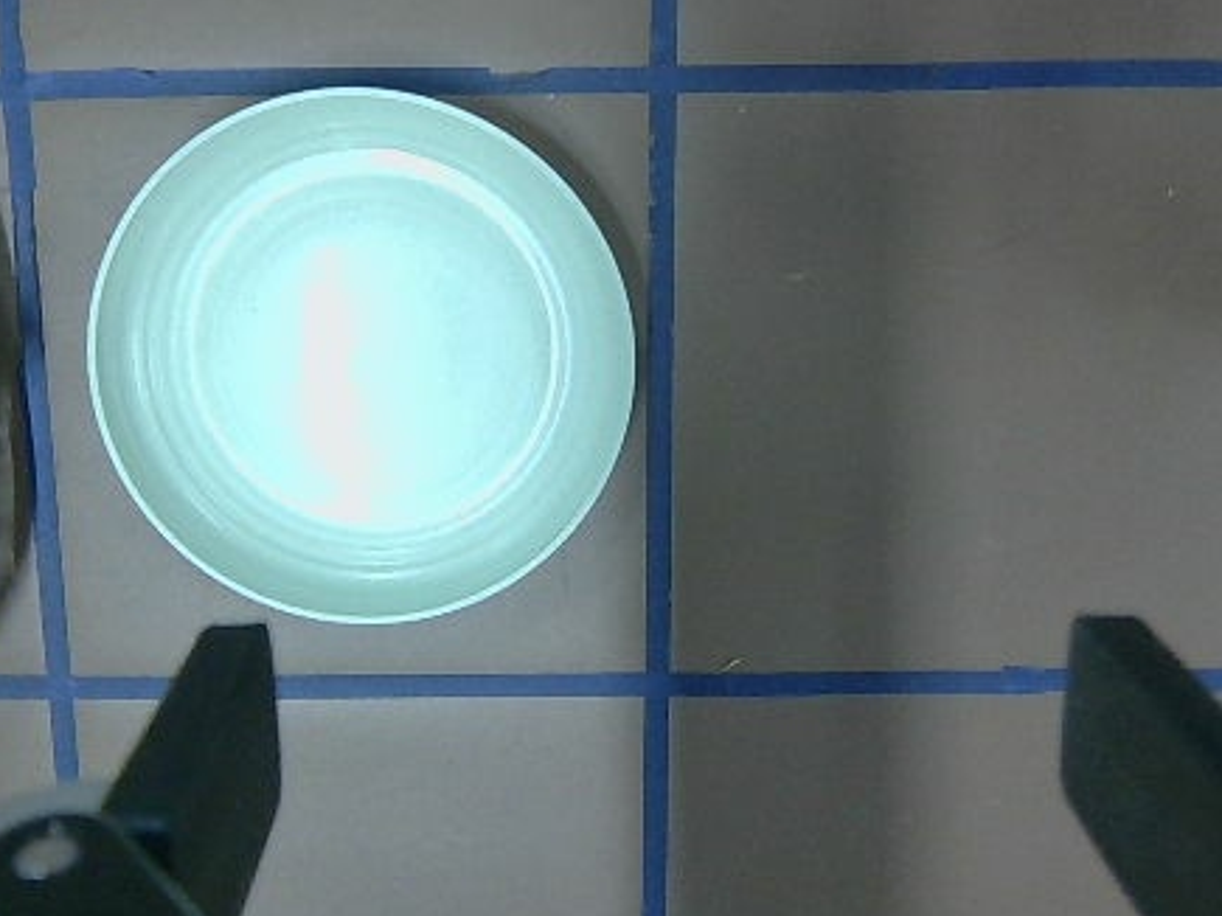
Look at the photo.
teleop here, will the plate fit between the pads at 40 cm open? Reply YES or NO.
YES
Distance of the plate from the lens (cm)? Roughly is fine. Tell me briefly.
Estimated at 50 cm.
